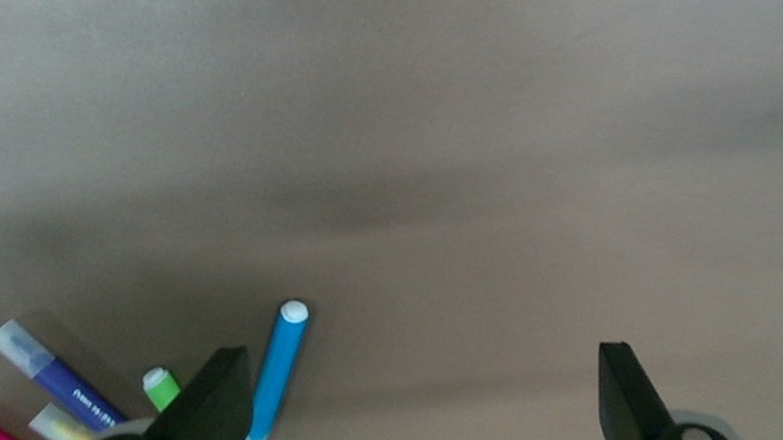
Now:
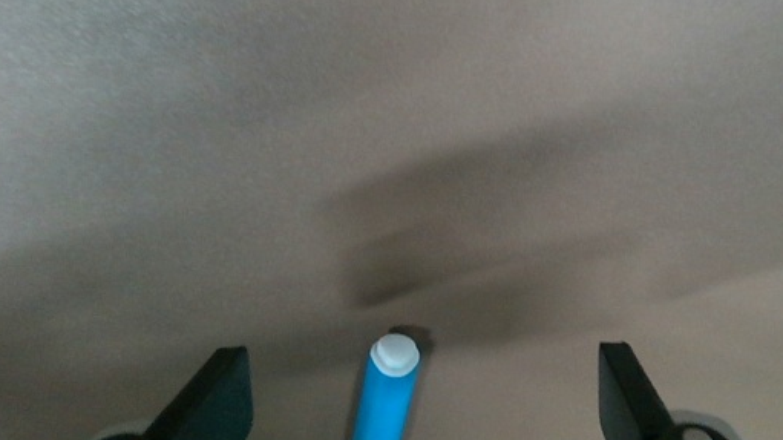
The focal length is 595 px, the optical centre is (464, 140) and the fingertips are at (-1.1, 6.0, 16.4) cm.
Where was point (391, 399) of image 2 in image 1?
[289, 335]
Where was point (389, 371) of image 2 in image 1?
[290, 319]
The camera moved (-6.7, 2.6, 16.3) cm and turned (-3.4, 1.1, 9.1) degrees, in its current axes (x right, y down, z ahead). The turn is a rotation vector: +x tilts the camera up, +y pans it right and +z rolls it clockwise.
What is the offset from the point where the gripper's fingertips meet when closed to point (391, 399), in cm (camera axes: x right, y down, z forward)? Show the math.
Same point in image 1: (289, 335)
Lens distortion: small
With the camera's turn undone = (289, 335) rotated by (3.4, -1.1, -9.1) degrees = (310, 323)
Parallax in x = 310 - 391 = -81 px
Pixels from centre = 310 - 464 = -154 px
Depth = (focal length * move right - pixels from centre * move ahead) / parallax = (595 * (-6.7) - (-154) * 16.3) / (-81) = (-3986.5 - (-2510.2)) / (-81) = -1476.3 / (-81) = 18.2 cm
Right of the camera = (x - centre x) * depth / focal length = (391 - 464) * 18.2 / 595 = -2.2 cm
Down from the camera = (y - centre y) * depth / focal length = (399 - 140) * 18.2 / 595 = 7.9 cm
From the fingertips = (right, down, depth) - fingertips = (-2.2, 7.9, 18.2) - (-1.1, 6.0, 16.4) = (-1.1, 1.9, 1.8) cm
Between the fingers? no
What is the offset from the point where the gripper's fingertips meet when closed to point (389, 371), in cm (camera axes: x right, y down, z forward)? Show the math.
Same point in image 1: (290, 319)
Lens distortion: small
With the camera's turn undone = (290, 319) rotated by (3.4, -1.1, -9.1) degrees = (308, 308)
Parallax in x = 308 - 389 = -81 px
Pixels from centre = 308 - 464 = -156 px
Depth = (focal length * move right - pixels from centre * move ahead) / parallax = (595 * (-6.7) - (-156) * 16.3) / (-81) = (-3986.5 - (-2542.8)) / (-81) = -1443.7 / (-81) = 17.8 cm
Right of the camera = (x - centre x) * depth / focal length = (389 - 464) * 17.8 / 595 = -2.2 cm
Down from the camera = (y - centre y) * depth / focal length = (371 - 140) * 17.8 / 595 = 6.9 cm
From the fingertips = (right, down, depth) - fingertips = (-2.2, 6.9, 17.8) - (-1.1, 6.0, 16.4) = (-1.1, 0.9, 1.4) cm
Between the fingers? maybe
